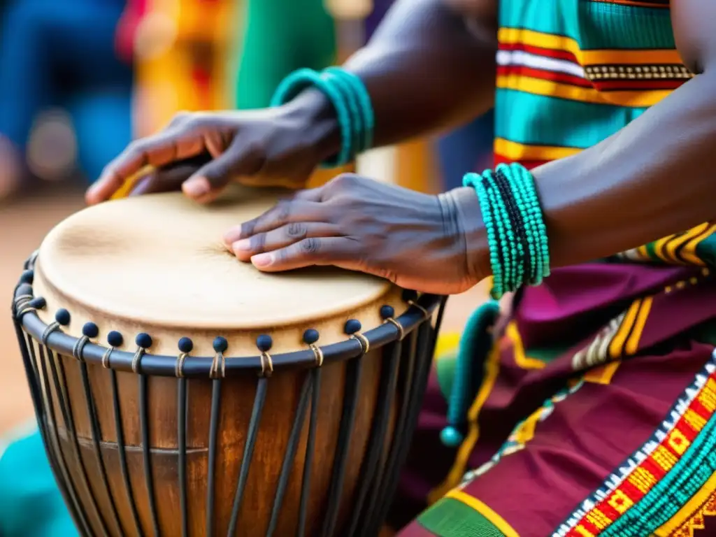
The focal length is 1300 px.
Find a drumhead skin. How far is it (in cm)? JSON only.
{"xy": [191, 277], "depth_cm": 93.2}
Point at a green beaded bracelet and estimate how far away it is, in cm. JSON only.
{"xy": [505, 231], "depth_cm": 92.0}
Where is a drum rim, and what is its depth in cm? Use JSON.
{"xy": [206, 362], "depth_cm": 87.5}
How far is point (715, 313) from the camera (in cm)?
96.8
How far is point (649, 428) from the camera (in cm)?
96.1
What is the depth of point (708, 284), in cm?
99.2
